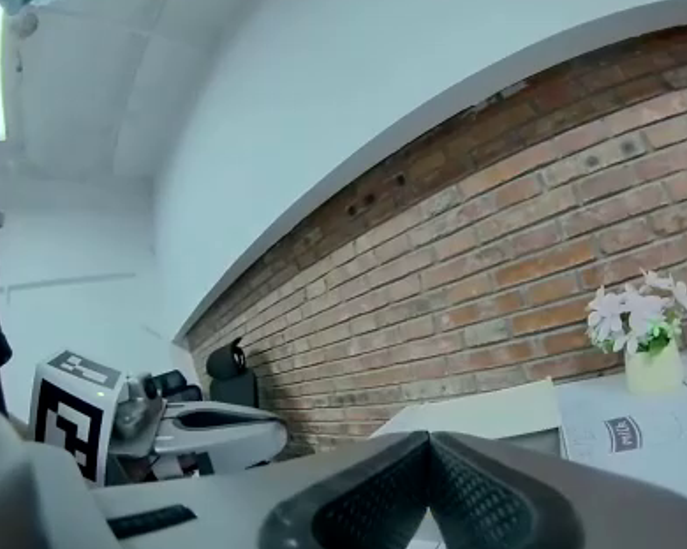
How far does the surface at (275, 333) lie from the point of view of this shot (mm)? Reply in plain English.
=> Relative to the camera, the surface at (275, 333) sits at a depth of 1251mm.
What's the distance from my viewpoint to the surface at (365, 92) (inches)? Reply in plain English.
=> The surface at (365, 92) has a depth from the camera of 25.2in.
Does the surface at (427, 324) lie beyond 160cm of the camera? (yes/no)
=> no
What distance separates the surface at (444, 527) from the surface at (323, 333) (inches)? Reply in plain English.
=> The segment joining the surface at (444, 527) and the surface at (323, 333) has a length of 37.1in.
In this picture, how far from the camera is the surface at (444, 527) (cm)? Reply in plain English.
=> The estimated depth of the surface at (444, 527) from the camera is 7.0cm.
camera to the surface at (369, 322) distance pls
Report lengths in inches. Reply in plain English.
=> From the lens, the surface at (369, 322) is about 32.7in away.
